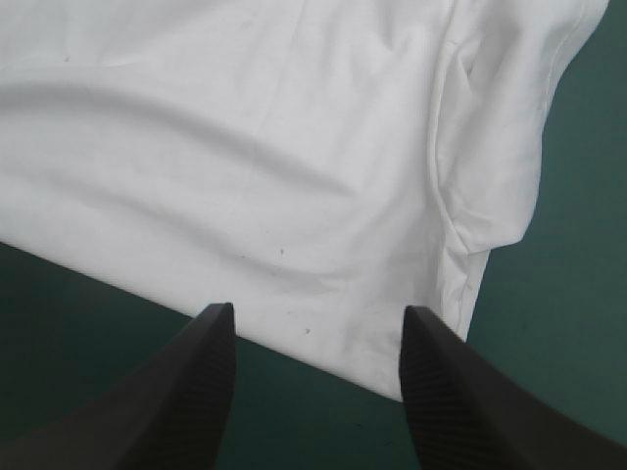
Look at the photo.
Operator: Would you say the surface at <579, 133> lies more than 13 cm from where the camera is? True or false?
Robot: True
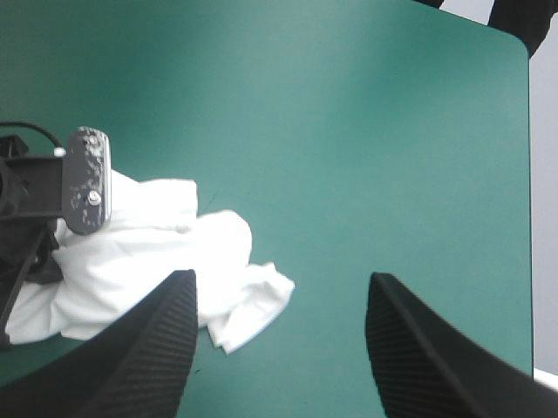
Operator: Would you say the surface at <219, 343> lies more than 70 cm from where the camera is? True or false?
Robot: False
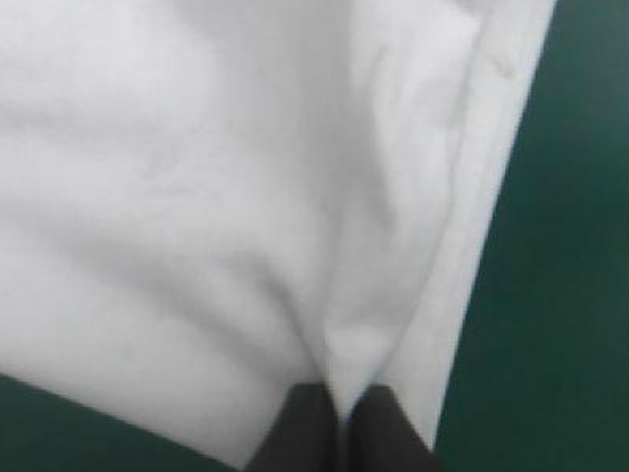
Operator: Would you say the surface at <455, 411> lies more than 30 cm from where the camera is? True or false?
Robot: False
